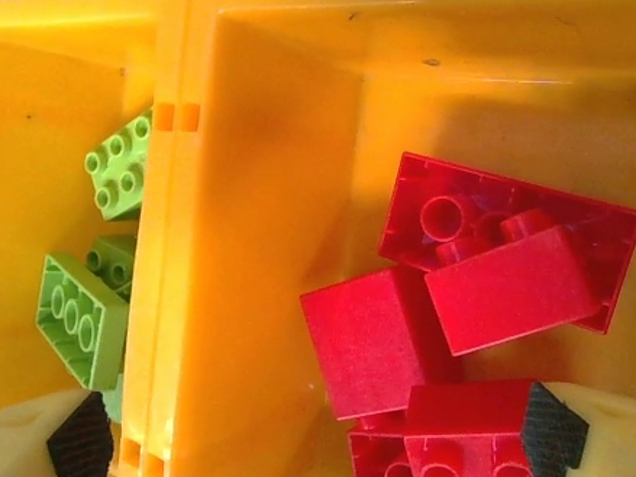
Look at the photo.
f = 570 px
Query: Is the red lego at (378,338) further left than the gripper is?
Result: no
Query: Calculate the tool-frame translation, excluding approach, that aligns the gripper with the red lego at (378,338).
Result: 2 centimeters to the right; 3 centimeters down
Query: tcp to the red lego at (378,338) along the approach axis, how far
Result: 6 centimeters
